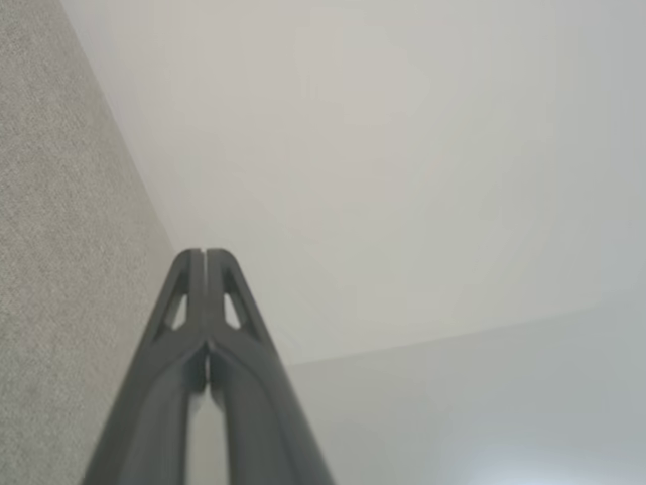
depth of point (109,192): 0.341m
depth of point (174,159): 0.616m
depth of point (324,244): 0.705m
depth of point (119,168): 0.373m
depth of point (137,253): 0.367m
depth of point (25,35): 0.266m
